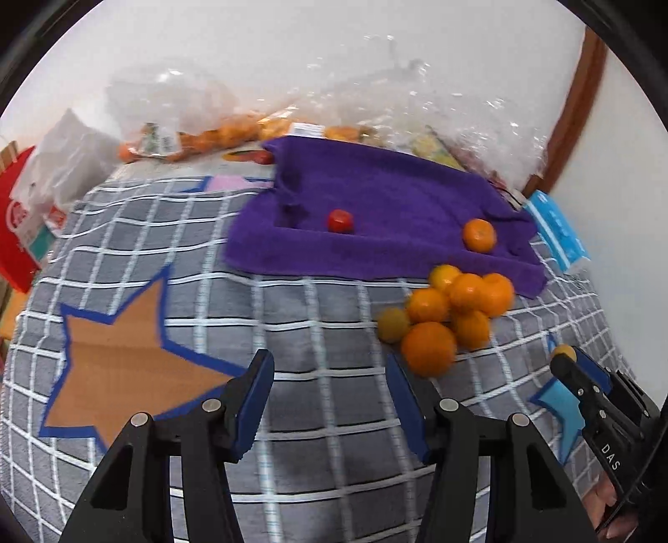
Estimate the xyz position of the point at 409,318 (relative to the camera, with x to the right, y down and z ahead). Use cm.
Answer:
(6.2, 2.2, 19.3)

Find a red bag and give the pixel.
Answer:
[14, 221]

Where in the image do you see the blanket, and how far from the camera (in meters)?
(125, 359), 0.135 meters

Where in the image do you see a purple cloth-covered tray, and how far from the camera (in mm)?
(375, 192), 304 mm

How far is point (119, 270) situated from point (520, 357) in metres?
0.39

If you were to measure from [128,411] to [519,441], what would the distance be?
7.90 inches

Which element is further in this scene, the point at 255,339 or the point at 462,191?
the point at 462,191

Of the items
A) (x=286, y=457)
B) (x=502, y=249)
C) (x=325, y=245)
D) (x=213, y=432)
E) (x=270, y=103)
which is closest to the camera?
(x=213, y=432)

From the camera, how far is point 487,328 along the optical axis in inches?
7.21

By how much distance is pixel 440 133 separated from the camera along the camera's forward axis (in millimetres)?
353

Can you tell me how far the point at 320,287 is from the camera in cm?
20.4

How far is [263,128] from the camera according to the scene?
0.35 meters

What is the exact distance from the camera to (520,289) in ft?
0.81

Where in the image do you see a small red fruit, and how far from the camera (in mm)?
[339, 221], 232 mm

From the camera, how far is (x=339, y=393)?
155 millimetres

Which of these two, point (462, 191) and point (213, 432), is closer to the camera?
point (213, 432)

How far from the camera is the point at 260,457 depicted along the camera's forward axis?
0.393ft

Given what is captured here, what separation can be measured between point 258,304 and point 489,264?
0.22 metres

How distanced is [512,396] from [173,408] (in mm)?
264

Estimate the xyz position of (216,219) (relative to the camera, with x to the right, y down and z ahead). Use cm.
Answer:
(-11.2, -7.0, 23.0)

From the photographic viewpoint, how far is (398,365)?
0.330 feet
